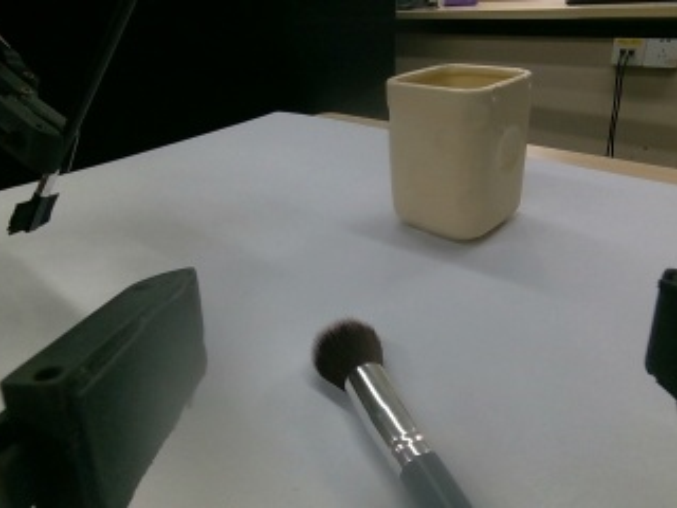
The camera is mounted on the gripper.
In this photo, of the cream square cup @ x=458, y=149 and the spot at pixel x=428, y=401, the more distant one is the cream square cup @ x=458, y=149.
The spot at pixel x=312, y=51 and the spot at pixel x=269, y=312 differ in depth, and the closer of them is the spot at pixel x=269, y=312.
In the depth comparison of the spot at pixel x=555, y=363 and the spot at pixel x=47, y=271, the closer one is the spot at pixel x=555, y=363.
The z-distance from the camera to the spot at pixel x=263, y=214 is forty-one centimetres.
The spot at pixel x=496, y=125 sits twenty-eight centimetres from the camera.
